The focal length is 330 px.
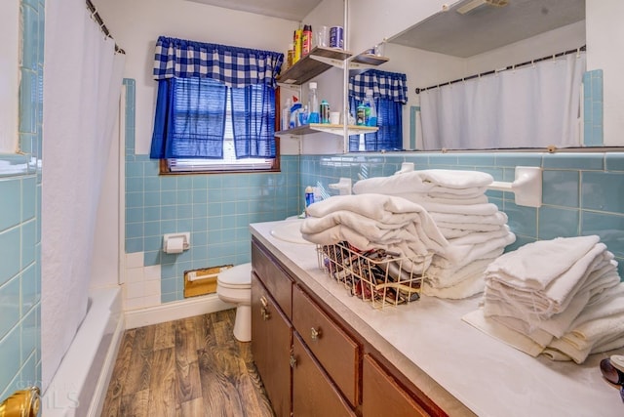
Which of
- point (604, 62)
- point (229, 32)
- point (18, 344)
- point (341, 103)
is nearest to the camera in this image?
point (18, 344)

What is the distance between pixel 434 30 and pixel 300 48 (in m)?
1.13

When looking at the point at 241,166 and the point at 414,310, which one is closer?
the point at 414,310

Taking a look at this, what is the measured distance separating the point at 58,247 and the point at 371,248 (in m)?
1.12

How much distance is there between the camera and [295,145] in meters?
2.74

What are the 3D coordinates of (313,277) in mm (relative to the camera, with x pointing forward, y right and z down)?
(1001, 4, 208)

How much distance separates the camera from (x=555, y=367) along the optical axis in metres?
0.57

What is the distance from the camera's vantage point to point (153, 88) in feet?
7.50

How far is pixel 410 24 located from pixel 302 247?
1025 mm

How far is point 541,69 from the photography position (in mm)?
920

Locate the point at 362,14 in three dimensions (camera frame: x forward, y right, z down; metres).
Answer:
(1.76, 0.27, -1.03)

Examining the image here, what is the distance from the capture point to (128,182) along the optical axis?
227 cm

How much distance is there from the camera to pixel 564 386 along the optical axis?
20.4 inches

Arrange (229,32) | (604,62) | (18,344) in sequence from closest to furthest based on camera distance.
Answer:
1. (18,344)
2. (604,62)
3. (229,32)

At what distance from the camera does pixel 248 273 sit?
2205 millimetres

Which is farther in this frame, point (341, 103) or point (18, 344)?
point (341, 103)

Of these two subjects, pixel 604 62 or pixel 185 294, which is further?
pixel 185 294

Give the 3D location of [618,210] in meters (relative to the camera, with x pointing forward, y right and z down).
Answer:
(0.76, 0.70, 0.00)

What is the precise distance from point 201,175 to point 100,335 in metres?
1.21

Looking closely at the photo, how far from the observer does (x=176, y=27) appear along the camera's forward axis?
2307 mm

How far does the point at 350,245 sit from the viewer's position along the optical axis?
90 cm

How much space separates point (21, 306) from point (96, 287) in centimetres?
179

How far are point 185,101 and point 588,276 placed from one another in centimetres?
235
